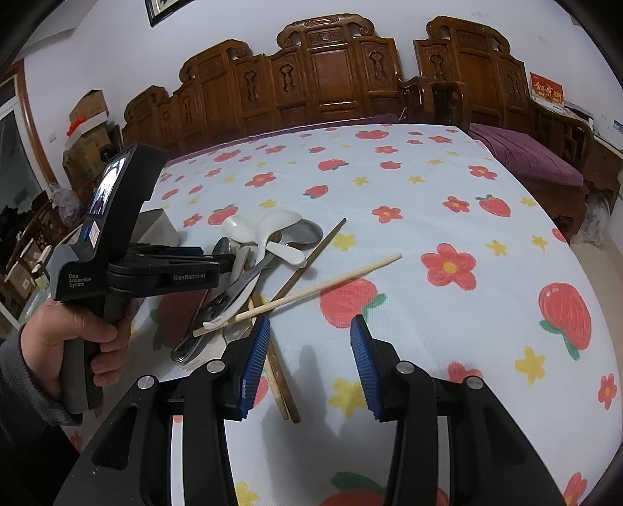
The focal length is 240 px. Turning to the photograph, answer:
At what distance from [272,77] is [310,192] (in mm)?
1167

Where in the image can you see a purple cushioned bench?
(537,159)

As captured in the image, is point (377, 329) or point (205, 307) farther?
point (205, 307)

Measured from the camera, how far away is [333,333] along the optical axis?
17.1 centimetres

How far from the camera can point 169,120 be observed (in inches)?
49.11

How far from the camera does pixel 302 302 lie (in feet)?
0.649

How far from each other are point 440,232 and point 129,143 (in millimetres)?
2249

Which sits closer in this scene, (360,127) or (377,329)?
(377,329)

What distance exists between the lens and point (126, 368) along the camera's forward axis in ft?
0.566

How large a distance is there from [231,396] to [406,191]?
300 millimetres

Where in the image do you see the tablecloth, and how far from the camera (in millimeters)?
(428,202), 263 millimeters

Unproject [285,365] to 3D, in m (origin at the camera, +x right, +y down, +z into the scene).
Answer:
(-0.018, 0.074, 0.160)

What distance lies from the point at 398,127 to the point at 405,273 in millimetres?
489

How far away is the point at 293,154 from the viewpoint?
46.8 centimetres

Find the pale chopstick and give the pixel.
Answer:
(323, 285)

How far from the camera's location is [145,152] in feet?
0.389

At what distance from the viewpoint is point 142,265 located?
0.124 meters

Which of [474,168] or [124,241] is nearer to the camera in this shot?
[124,241]

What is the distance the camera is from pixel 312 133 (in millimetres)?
566

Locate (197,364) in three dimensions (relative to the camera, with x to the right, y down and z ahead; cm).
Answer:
(-9.3, 8.4, 17.0)
